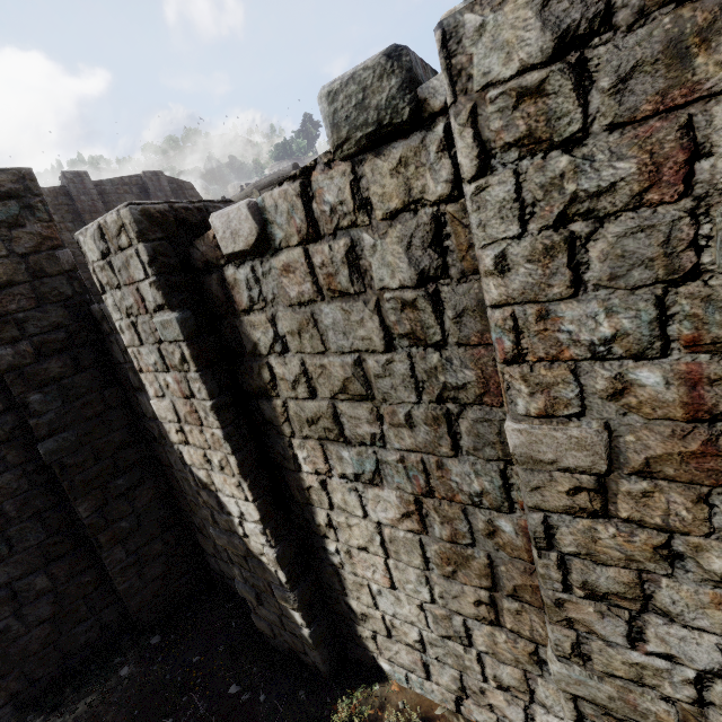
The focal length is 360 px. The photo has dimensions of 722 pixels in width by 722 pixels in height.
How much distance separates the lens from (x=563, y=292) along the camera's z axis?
1755 mm

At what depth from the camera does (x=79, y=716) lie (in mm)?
5316

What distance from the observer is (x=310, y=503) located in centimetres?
427

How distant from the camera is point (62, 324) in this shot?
5398 mm

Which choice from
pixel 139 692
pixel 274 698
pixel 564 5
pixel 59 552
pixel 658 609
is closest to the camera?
pixel 564 5

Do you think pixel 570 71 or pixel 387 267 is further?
pixel 387 267

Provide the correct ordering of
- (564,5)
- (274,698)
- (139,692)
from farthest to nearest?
(139,692)
(274,698)
(564,5)

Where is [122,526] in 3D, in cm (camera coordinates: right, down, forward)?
(-402, 278, 608)

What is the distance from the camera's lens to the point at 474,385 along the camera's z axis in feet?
8.58

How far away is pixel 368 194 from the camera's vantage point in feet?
8.17

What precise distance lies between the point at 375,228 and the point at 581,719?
13.1 ft

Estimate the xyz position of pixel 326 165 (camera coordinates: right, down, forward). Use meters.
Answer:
(-0.24, -1.39, 2.57)

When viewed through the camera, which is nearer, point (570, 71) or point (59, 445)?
point (570, 71)

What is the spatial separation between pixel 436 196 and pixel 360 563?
393cm

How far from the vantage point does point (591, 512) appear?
2.10m

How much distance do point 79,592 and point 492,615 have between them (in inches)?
260

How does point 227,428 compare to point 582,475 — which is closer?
point 582,475

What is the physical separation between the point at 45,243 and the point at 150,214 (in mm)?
3108

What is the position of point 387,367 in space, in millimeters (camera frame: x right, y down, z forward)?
(217, 51, 2953)

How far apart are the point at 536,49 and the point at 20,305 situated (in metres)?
6.60

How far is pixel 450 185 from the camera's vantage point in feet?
7.22

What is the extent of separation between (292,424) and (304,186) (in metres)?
2.33

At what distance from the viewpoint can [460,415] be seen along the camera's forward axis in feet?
9.08
